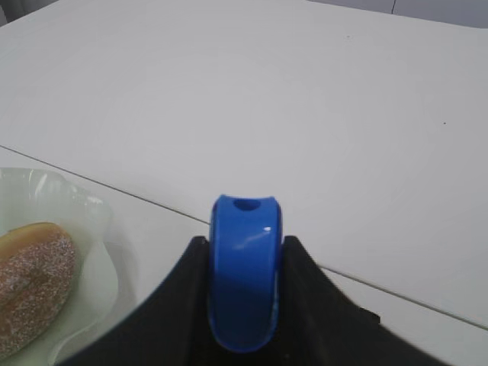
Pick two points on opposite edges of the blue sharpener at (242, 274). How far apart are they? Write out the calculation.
Physical size ≈ 1.9 cm
Edges: (209, 273), (278, 276)
Size in the image = sqrt((278 - 209)^2 + (276 - 273)^2) = 69 px
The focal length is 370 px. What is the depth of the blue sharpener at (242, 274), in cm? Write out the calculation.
Depth = focal length * physical size / size in the image = 370 * 1.9 / 69 = 10.2 cm
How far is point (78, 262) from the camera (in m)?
0.282
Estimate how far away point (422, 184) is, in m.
0.371
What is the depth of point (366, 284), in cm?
29.2
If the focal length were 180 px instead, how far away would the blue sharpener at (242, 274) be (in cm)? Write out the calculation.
Depth = focal length * physical size / size in the image = 180 * 1.9 / 69 = 5.0 cm
